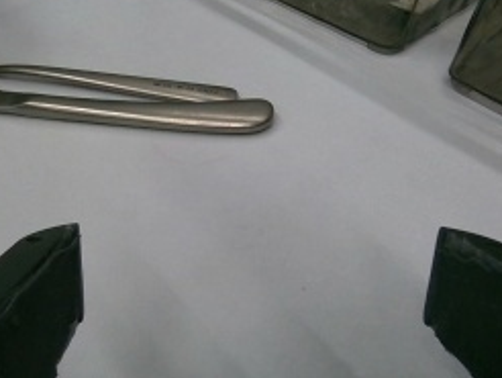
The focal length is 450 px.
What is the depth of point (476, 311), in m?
0.080
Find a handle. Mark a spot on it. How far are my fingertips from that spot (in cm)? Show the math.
Where the fingertips would meet: pixel (244, 240), depth: about 11.2 cm
Handle: pixel (223, 117), depth: about 18.2 cm
Forward = object depth - fingertip depth = 18.2 - 11.2 = 7.0 cm
Right of the fingertips: about -0.3 cm
Down from the fingertips: about -4.6 cm
Distance = sqrt(forward^2 + right^2 + down^2) = sqrt(7.0^2 + (-0.3)^2 + (-4.6)^2) = 8.4 cm
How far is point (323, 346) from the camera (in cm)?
12.4
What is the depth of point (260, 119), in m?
0.180
